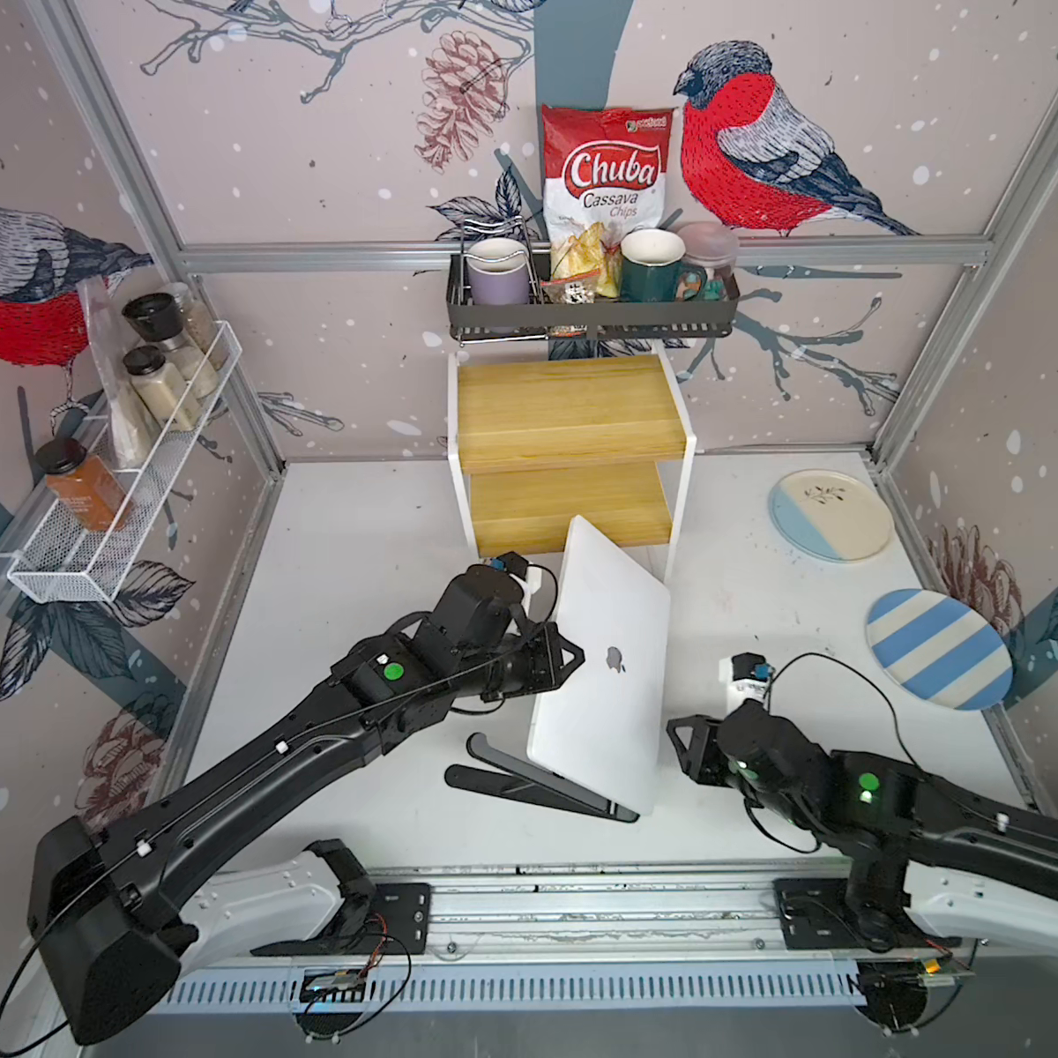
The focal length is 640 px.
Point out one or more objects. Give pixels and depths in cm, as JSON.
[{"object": "purple mug", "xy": [500, 273], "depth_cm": 82.2}, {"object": "white wire spice rack", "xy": [100, 524], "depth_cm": 66.6}, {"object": "clear plastic bag", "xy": [103, 299], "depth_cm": 74.4}, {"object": "orange spice jar", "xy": [82, 483], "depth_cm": 66.8}, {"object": "tall black lid jar", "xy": [156, 318], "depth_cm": 78.9}, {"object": "red Chuba chips bag", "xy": [607, 174], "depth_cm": 80.1}]
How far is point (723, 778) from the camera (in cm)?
69.0
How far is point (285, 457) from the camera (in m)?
1.27
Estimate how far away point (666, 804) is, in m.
0.83
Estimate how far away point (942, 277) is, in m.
1.02
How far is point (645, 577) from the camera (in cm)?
89.0
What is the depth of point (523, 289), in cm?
84.7
